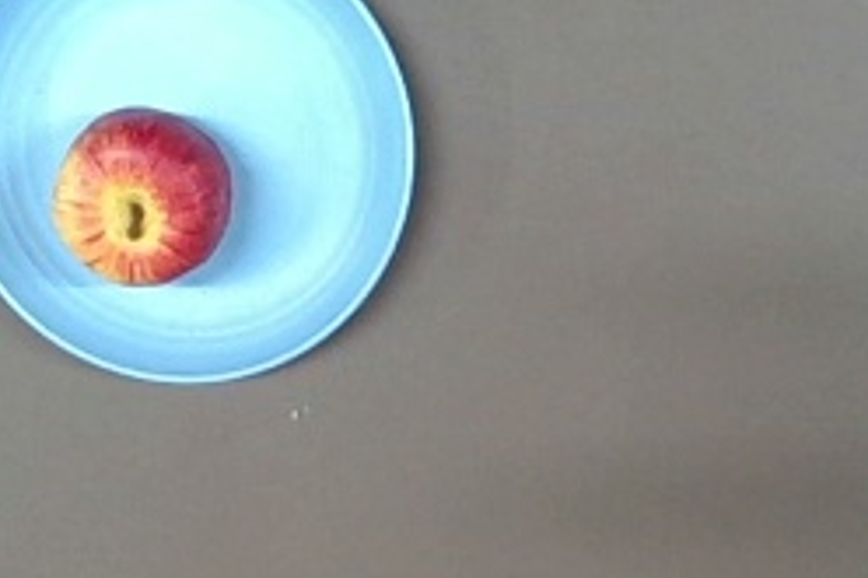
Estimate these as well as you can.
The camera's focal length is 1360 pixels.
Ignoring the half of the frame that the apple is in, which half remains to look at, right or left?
right
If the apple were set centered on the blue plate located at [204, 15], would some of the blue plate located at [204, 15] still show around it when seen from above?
yes
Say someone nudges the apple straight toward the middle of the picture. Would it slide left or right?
right
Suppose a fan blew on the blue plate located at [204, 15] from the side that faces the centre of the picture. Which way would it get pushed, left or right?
left
